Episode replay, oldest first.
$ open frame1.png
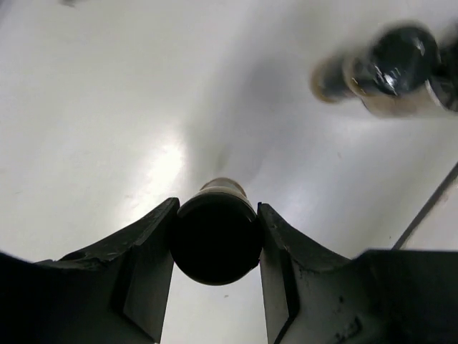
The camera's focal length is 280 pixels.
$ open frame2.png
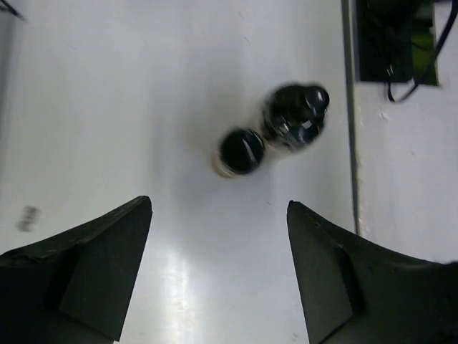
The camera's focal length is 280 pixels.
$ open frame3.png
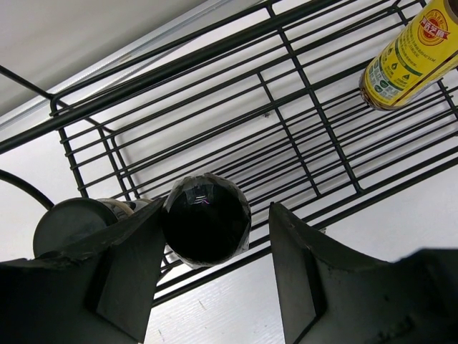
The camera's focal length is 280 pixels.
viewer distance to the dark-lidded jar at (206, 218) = 12.1 centimetres.
